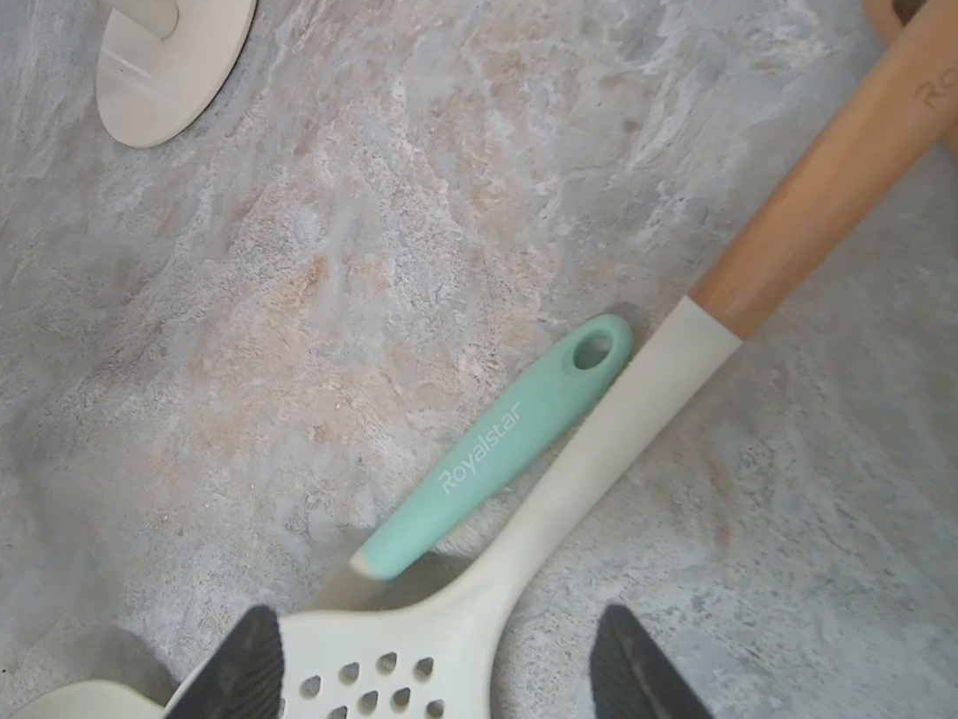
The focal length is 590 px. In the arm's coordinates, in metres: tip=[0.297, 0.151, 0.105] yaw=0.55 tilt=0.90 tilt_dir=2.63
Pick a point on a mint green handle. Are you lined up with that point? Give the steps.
Mint green handle: at (556, 391)
Spot straight below the gripper: (606, 565)
Gap right in the image ≈ -0.010 m
Gap up in the image ≈ 0.047 m
Image right, in the arm's axes = (cos(yaw), sin(yaw)) = (cos(0.55), sin(0.55)) = (0.853, 0.523)
Image up, in the arm's axes = (-sin(yaw), cos(yaw)) = (-0.523, 0.853)
Move = gap right × image right + gap up × image up = -0.010 × (0.853, 0.523) + 0.047 × (-0.523, 0.853) = (-0.033, 0.035) m
Goal = tip + move = (0.297, 0.151) + (-0.033, 0.035) = (0.264, 0.186) m
Distance to move = √((-0.033)² + 0.035²) = 0.048 m
Lined up (within 0.02 m)? 0.048 ≥ 0.02, so no
